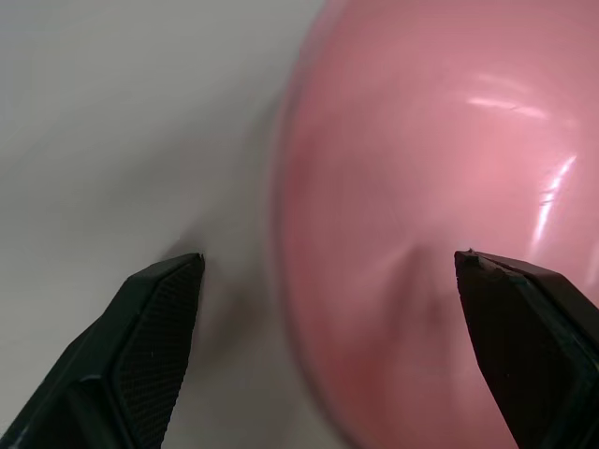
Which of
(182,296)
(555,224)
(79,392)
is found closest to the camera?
(79,392)

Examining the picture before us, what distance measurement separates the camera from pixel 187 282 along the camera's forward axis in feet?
0.300

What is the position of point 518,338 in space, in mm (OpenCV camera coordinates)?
(44, 23, 72)

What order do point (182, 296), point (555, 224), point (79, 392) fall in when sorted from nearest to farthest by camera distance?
point (79, 392) < point (182, 296) < point (555, 224)

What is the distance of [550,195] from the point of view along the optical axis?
0.427 ft

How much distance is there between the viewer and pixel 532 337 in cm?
6.8

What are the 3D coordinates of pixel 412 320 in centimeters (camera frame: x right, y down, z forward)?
(3.4, 2.8, 10.6)

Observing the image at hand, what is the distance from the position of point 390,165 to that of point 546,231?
6.1 cm

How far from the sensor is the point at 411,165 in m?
0.113

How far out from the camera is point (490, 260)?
0.290 ft

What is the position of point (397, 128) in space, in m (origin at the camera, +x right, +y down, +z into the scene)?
(0.031, -0.029, 0.112)

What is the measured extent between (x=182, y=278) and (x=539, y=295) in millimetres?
76

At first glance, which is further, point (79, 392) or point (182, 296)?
point (182, 296)

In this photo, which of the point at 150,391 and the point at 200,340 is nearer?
the point at 150,391

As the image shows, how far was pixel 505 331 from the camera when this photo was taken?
0.250 ft

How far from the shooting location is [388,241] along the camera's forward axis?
0.363 feet

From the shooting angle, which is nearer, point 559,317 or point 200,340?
point 559,317

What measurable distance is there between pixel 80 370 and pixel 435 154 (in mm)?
106

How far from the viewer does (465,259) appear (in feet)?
0.317

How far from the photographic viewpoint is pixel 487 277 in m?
0.085
